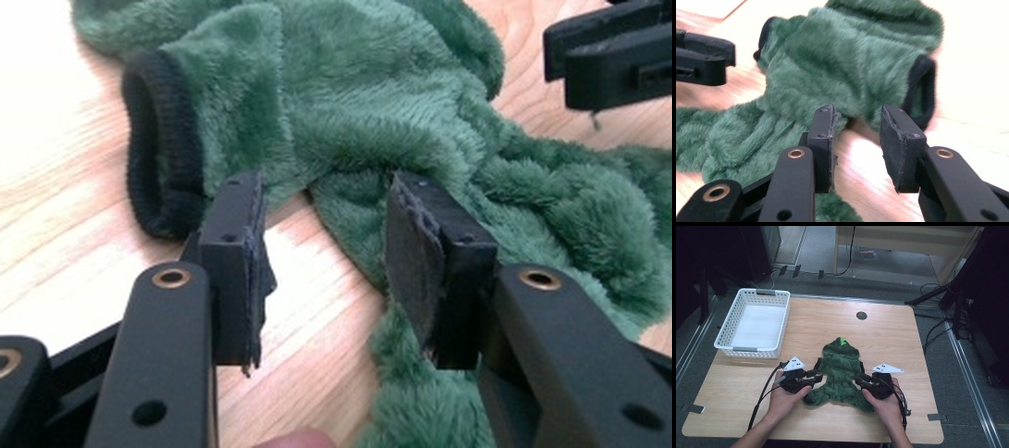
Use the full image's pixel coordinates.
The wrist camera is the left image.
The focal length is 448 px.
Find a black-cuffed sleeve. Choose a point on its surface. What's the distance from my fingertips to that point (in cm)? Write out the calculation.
Where the fingertips would meet: pixel (321, 209), depth ≈ 11.2 cm
Black-cuffed sleeve: pixel (155, 149), depth ≈ 12.8 cm
Forward = object depth - fingertip depth = 12.8 - 11.2 = 1.6 cm
Right of the fingertips ≈ -4.6 cm
Down from the fingertips ≈ -1.7 cm
Straight-line distance = √(forward² + right² + down²) = √(1.6² + (-4.6)² + (-1.7)²) = 5.2 cm
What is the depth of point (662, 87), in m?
0.153
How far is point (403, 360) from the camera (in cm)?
12.0
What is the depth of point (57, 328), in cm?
11.0
